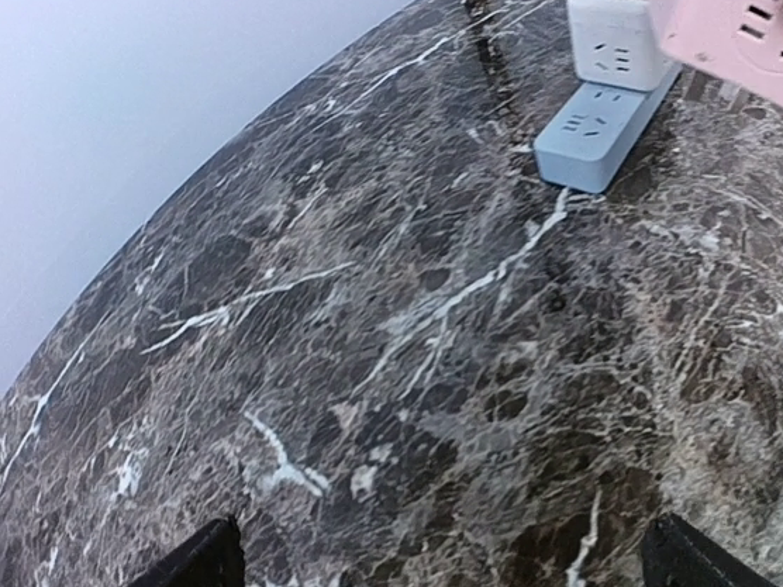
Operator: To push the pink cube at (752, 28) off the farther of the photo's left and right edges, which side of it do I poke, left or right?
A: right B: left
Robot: A: right
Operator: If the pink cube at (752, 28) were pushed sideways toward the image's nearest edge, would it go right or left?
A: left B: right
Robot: B: right
